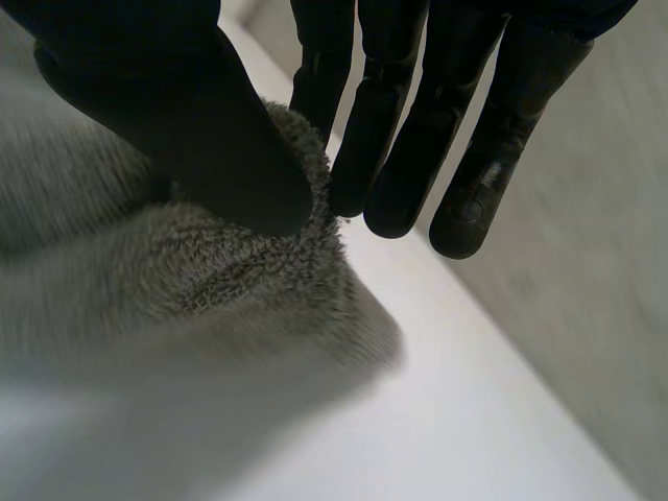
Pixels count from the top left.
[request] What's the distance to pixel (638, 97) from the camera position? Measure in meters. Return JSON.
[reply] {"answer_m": 0.516}
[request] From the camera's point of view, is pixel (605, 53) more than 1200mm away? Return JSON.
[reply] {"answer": false}
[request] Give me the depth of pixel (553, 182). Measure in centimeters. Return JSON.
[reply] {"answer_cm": 57.1}
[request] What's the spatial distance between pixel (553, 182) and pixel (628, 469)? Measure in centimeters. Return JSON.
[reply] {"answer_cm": 38.9}
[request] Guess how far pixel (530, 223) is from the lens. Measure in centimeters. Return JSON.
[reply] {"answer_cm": 58.8}
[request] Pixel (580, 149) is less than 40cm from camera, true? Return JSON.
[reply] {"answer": false}
